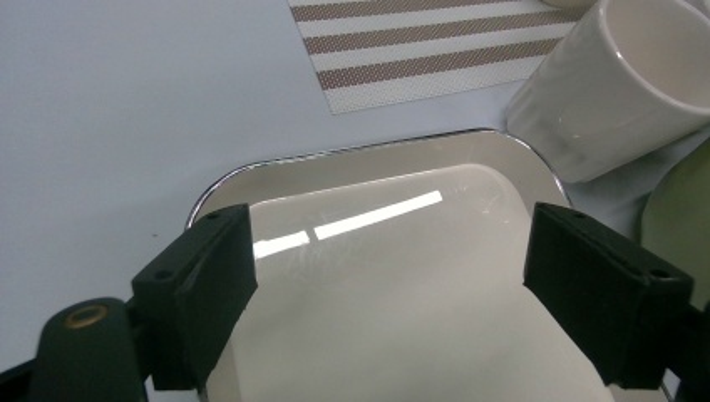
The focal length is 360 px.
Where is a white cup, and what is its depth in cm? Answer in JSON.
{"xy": [612, 99], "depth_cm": 13.5}
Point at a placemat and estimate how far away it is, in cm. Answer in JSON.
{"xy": [401, 51], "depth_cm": 20.0}
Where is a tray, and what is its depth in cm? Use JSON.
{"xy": [392, 314], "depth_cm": 14.5}
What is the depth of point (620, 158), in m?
0.16
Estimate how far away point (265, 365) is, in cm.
12.9
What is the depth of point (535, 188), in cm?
16.4
